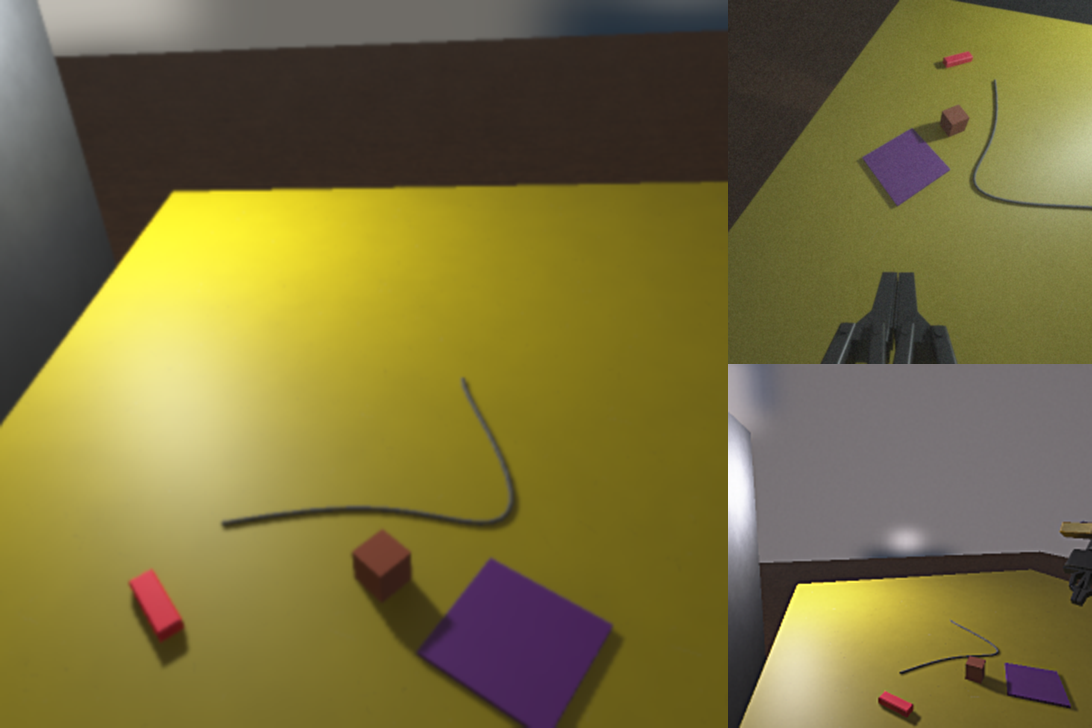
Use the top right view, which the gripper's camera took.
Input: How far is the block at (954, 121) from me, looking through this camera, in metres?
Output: The camera is 0.299 metres from the block at (954, 121).
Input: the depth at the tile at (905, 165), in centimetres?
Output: Around 29.7 centimetres.
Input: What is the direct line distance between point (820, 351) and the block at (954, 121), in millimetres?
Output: ~335 millimetres
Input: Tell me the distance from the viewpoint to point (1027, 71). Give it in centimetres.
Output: Point (1027, 71) sits about 38.9 centimetres away.
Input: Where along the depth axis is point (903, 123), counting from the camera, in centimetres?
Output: Somewhere near 33.7 centimetres.
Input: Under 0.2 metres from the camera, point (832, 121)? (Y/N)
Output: N.
